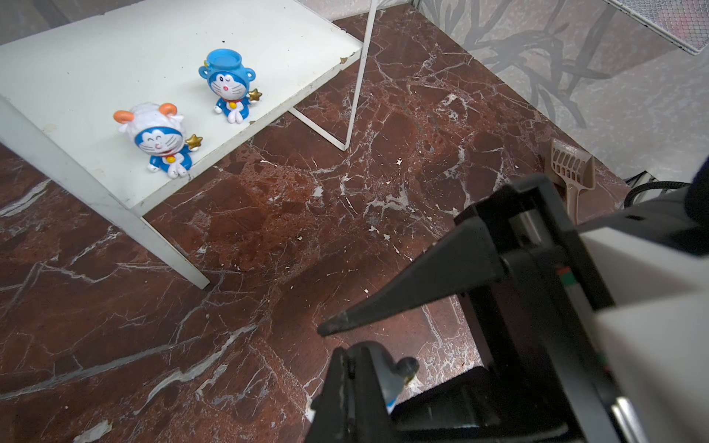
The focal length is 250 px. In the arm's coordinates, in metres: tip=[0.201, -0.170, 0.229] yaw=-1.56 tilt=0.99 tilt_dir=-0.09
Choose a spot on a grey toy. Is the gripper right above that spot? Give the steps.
Grey toy: pixel (396, 373)
Where the gripper would land: (319, 370)
Gap right in the picture ≈ 0.020 m
Gap up in the picture ≈ -0.003 m
Picture right, in the arm's axes = (cos(yaw), sin(yaw)) = (cos(-1.56), sin(-1.56)) = (0.011, -1.000)
Picture up, in the arm's axes = (-sin(yaw), cos(yaw)) = (1.000, 0.011)
Move = gap right × picture right + gap up × picture up = 0.020 × (0.011, -1.000) + (-0.003) × (1.000, 0.011) = (-0.003, -0.020) m
Goal = tip + move = (0.201, -0.170) + (-0.003, -0.020) = (0.198, -0.190) m
Distance to move = √((-0.003)² + (-0.020)²) = 0.02022 m
Lined up (within 0.02 m)? 0.02022 ≥ 0.02, so no
